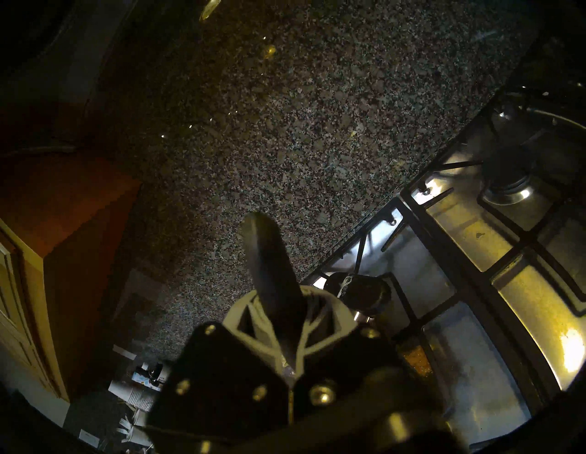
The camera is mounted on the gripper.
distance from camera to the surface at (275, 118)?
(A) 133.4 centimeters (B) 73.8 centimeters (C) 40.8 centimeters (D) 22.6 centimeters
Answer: (C) 40.8 centimeters
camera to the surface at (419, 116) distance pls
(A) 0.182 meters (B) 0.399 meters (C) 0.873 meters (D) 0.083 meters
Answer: (B) 0.399 meters
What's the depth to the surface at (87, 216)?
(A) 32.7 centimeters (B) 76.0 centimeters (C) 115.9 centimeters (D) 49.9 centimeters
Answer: (A) 32.7 centimeters
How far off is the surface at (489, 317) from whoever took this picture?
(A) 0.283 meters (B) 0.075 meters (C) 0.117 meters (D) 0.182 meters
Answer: (D) 0.182 meters
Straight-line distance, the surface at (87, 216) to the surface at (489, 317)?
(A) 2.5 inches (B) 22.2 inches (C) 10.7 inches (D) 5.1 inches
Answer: (B) 22.2 inches
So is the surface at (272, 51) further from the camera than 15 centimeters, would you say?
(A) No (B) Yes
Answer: (B) Yes
